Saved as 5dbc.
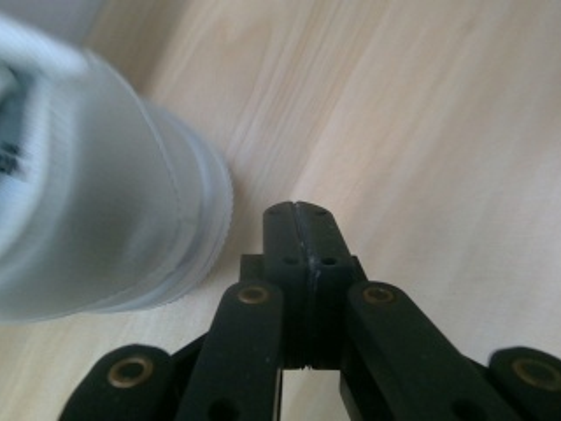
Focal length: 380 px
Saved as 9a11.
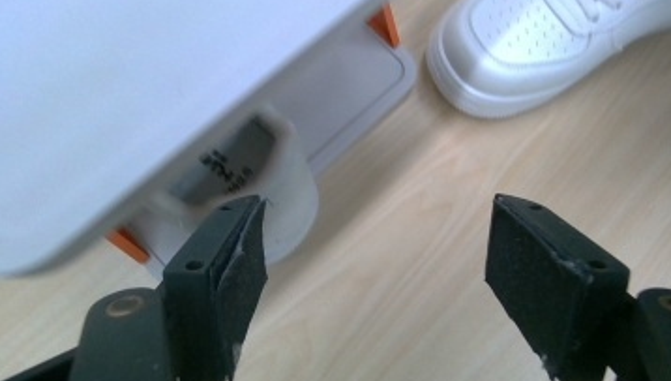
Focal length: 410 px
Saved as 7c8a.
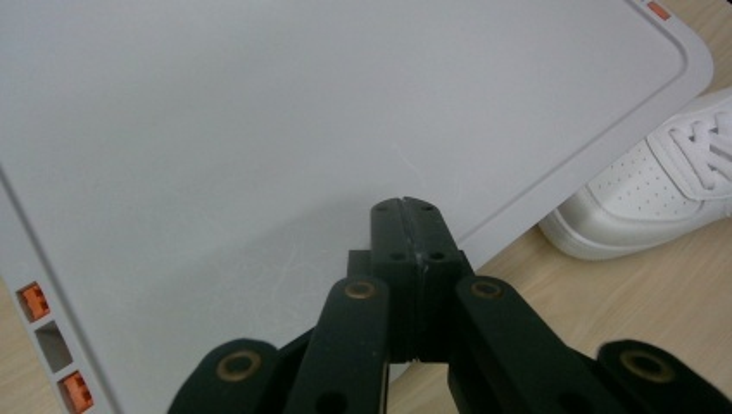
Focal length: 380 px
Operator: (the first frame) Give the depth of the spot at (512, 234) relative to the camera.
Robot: 175 millimeters
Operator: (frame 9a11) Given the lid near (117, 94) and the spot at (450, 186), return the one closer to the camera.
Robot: the lid near (117, 94)
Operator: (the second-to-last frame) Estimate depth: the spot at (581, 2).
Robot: 266 millimeters
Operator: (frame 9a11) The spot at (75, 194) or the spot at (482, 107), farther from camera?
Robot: the spot at (482, 107)
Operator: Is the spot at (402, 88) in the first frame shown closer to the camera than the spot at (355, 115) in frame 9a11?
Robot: yes
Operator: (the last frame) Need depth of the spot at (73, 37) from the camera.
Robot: 140 millimeters
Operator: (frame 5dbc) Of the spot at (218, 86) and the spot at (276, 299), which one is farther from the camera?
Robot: the spot at (218, 86)
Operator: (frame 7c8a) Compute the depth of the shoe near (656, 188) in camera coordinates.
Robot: 253 millimeters
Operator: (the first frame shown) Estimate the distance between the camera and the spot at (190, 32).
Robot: 188 millimeters
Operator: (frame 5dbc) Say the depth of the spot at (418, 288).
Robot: 176 millimeters
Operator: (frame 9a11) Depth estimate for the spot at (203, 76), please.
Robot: 138 millimeters
